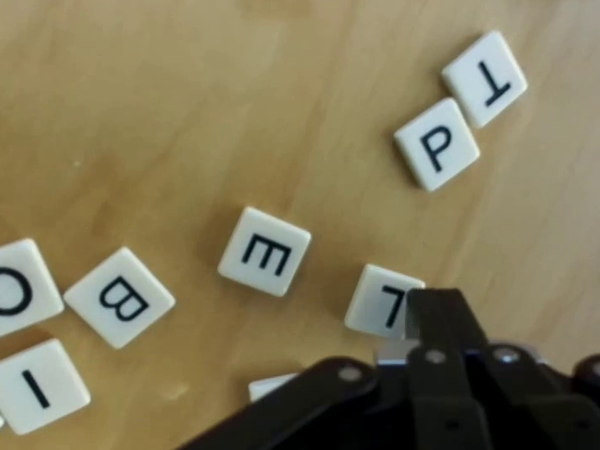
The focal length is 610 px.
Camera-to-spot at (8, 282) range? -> Approximately 13.9 centimetres.
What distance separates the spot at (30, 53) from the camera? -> Approximately 13.5 centimetres.
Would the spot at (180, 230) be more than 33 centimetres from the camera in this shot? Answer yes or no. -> No.
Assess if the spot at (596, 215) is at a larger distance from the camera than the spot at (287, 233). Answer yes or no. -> Yes.
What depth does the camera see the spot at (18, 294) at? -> Approximately 14.0 centimetres.
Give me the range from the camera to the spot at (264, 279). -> Approximately 15.7 centimetres.
